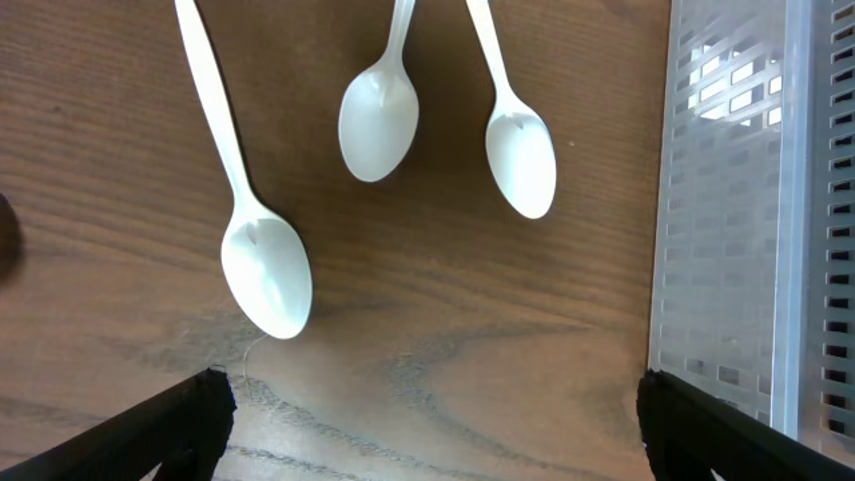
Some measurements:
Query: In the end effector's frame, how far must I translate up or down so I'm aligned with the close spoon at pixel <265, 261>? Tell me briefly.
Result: Shift 0.023 m down.
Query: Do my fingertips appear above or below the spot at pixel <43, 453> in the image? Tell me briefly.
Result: The fingertips appear above the spot at pixel <43, 453> in the image.
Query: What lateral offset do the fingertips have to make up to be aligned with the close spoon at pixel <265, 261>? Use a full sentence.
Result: Centering the tool tip on the close spoon at pixel <265, 261> calls for a sideways translation of 0.076 m left.
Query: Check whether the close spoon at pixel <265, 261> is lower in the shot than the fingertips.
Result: No.
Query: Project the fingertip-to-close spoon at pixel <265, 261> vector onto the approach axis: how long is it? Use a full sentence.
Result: In the gripper's forward direction, the gap from the tips to the close spoon at pixel <265, 261> measures 0.103 m.
